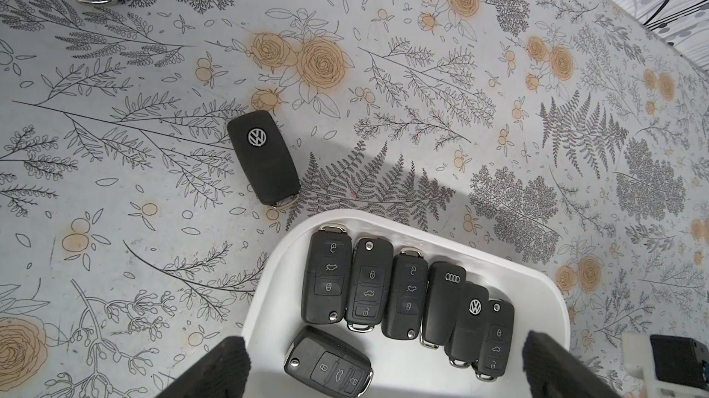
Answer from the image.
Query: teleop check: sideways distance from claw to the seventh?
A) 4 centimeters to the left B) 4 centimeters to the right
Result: A)
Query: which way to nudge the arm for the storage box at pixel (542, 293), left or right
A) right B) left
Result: A)
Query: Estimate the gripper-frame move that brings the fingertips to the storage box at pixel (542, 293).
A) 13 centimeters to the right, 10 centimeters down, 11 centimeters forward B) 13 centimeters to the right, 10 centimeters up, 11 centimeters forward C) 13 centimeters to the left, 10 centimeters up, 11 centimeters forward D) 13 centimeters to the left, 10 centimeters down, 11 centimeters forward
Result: A)
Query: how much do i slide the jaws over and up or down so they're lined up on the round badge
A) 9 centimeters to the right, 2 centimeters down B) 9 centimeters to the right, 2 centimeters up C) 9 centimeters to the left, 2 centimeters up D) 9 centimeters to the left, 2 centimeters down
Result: C)
